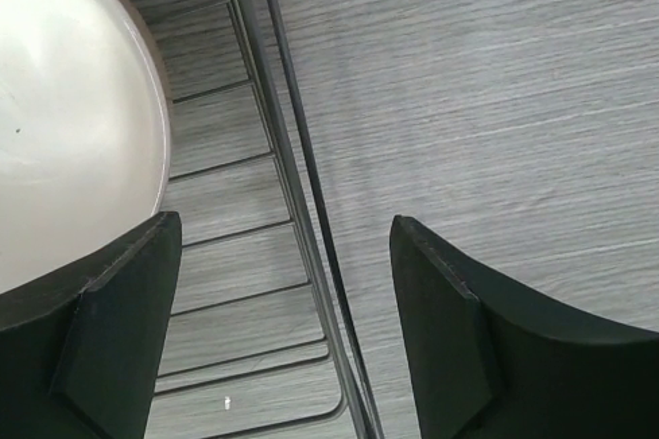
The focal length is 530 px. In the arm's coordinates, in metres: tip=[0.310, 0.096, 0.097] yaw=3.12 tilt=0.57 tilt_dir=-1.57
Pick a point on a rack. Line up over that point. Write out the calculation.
Rack: pixel (291, 356)
Spot straight below the gripper: (288, 146)
Gap right in the picture ~ 0.002 m
Gap up in the picture ~ -0.112 m
Picture right, in the arm's axes = (cos(yaw), sin(yaw)) = (cos(3.12), sin(3.12)) = (-1.000, 0.022)
Picture up, in the arm's axes = (-sin(yaw), cos(yaw)) = (-0.022, -1.000)
Move = gap right * picture right + gap up * picture up = 0.002 * (-1.000, 0.022) + (-0.112) * (-0.022, -1.000) = (0.000, 0.112) m
New position = tip + move = (0.310, 0.096) + (0.000, 0.112) = (0.310, 0.208) m
Length of the move = sqrt(0.000**2 + 0.112**2) = 0.112 m
Lined up before moving (within 0.02 m)? 0.112 >= 0.02, so no
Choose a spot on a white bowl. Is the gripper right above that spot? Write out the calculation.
White bowl: pixel (15, 131)
Spot straight below the gripper: (288, 146)
Gap right in the picture ~ -0.094 m
Gap up in the picture ~ 0.016 m
Picture right, in the arm's axes = (cos(yaw), sin(yaw)) = (cos(3.12), sin(3.12)) = (-1.000, 0.022)
Picture up, in the arm's axes = (-sin(yaw), cos(yaw)) = (-0.022, -1.000)
Move = gap right * picture right + gap up * picture up = -0.094 * (-1.000, 0.022) + 0.016 * (-0.022, -1.000) = (0.094, -0.018) m
New position = tip + move = (0.310, 0.096) + (0.094, -0.018) = (0.404, 0.078) m
Length of the move = sqrt(0.094**2 + (-0.018)**2) = 0.096 m
Lined up (within 0.02 m)? 0.096 >= 0.02, so no
